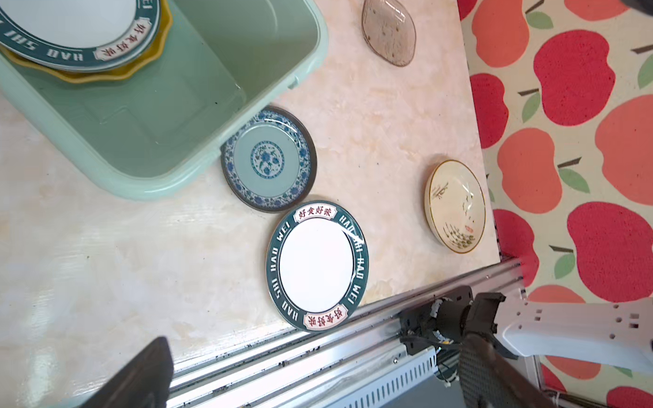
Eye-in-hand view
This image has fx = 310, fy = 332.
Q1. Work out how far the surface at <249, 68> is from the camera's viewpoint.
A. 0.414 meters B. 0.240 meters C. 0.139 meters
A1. A. 0.414 meters

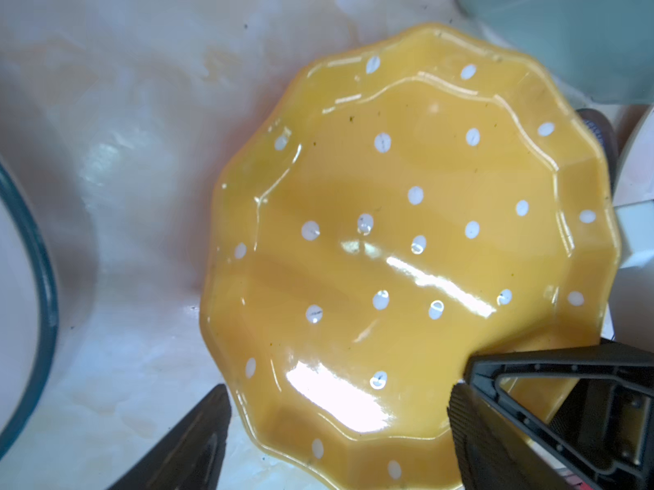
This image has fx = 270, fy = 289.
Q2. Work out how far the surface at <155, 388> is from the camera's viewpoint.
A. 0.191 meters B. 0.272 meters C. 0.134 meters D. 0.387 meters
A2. C. 0.134 meters

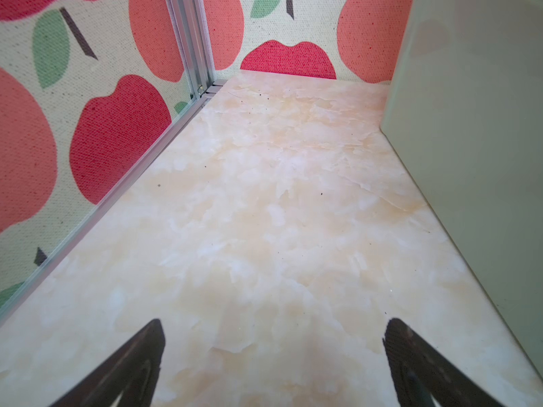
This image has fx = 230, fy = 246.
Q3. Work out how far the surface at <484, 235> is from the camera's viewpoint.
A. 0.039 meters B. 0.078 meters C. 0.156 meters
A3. C. 0.156 meters

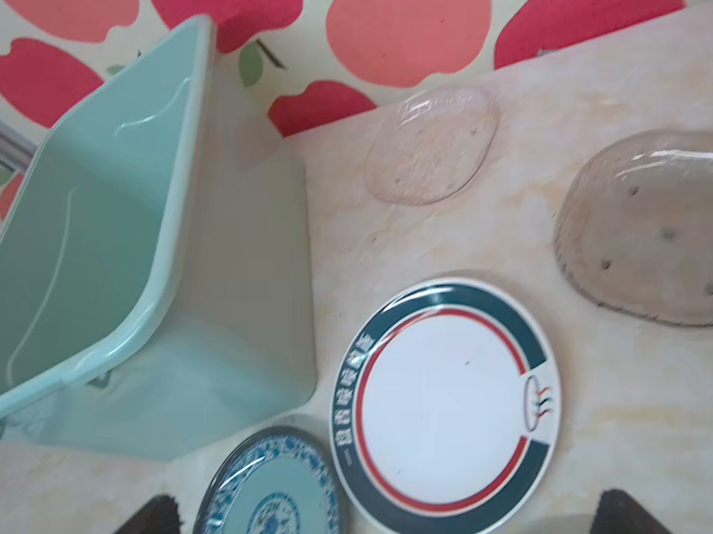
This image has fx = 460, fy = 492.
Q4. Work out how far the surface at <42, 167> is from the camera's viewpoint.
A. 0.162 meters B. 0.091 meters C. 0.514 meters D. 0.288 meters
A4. C. 0.514 meters

